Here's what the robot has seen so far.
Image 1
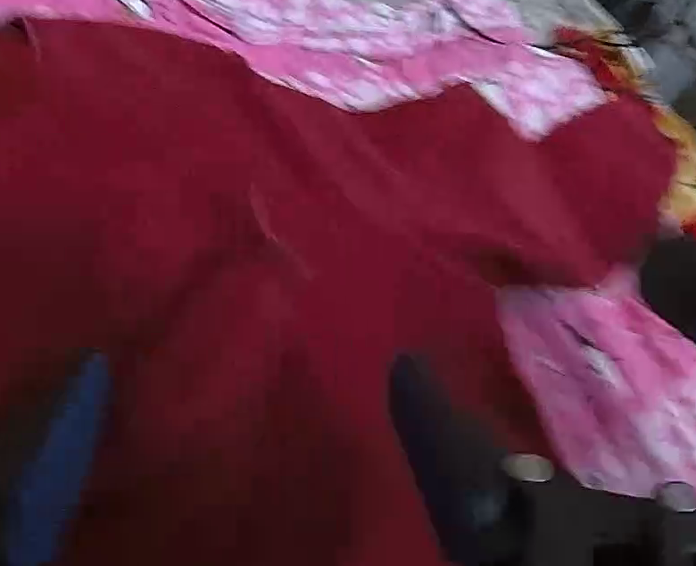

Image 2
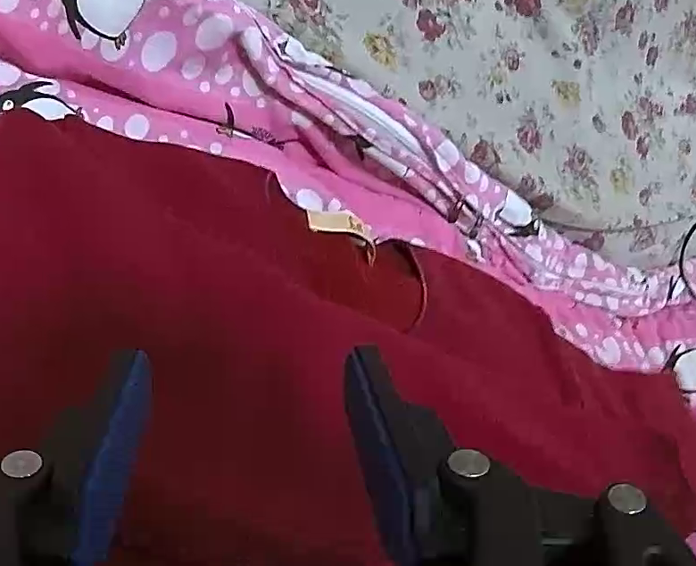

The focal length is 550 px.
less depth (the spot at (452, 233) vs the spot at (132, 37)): The spot at (132, 37)
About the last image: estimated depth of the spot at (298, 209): 30.3 cm
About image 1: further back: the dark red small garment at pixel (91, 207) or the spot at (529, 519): The dark red small garment at pixel (91, 207)
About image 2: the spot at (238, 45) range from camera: 27.8 cm
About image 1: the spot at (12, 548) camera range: 6.0 cm
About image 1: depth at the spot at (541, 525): 7.4 cm
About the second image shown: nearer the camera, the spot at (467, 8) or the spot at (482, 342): The spot at (482, 342)
